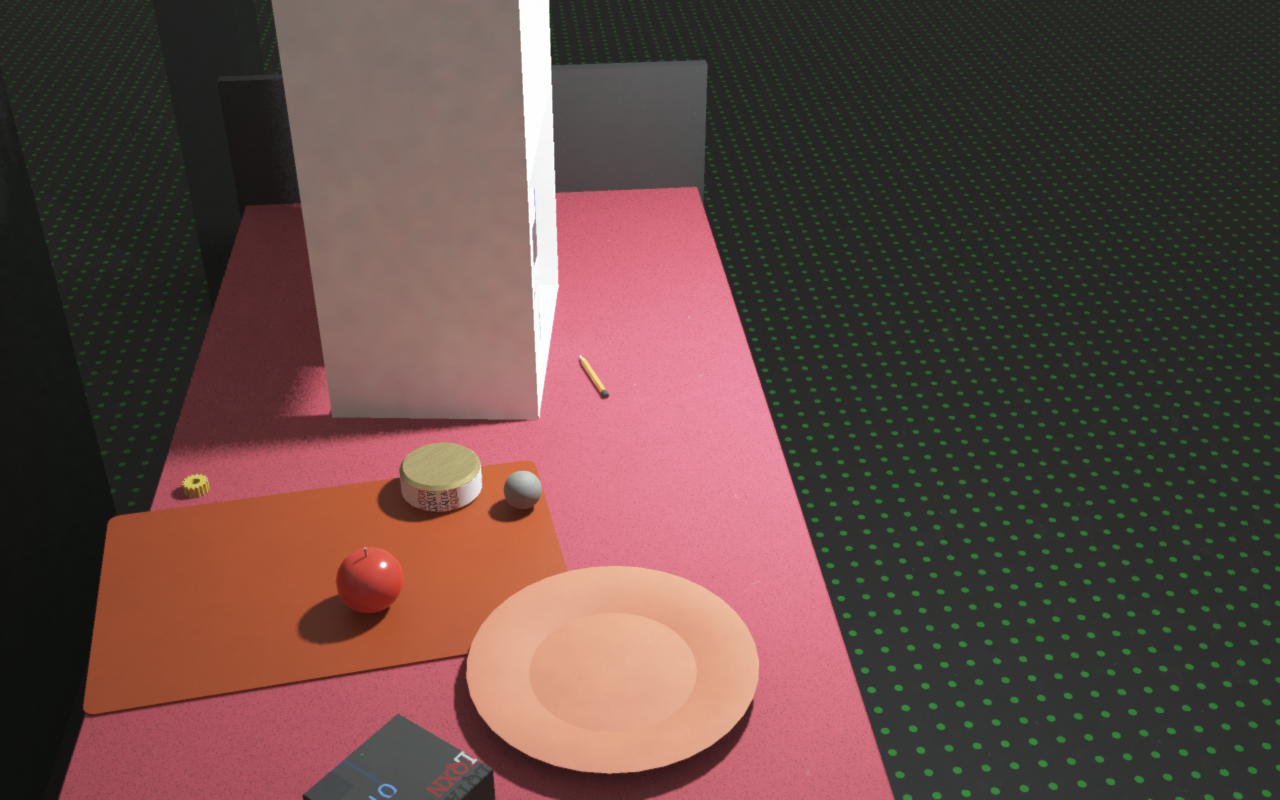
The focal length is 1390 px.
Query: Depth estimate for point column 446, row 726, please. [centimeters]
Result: ~120 centimeters
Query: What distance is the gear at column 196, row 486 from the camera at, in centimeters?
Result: ~146 centimeters
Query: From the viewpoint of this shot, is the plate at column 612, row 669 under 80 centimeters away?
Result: no
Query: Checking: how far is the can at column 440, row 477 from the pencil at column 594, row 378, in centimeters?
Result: ~29 centimeters
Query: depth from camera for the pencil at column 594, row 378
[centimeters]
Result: ~165 centimeters
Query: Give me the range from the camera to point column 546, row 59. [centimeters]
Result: ~168 centimeters
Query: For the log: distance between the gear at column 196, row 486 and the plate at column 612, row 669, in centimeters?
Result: ~52 centimeters
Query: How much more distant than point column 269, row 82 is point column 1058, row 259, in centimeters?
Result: ~136 centimeters
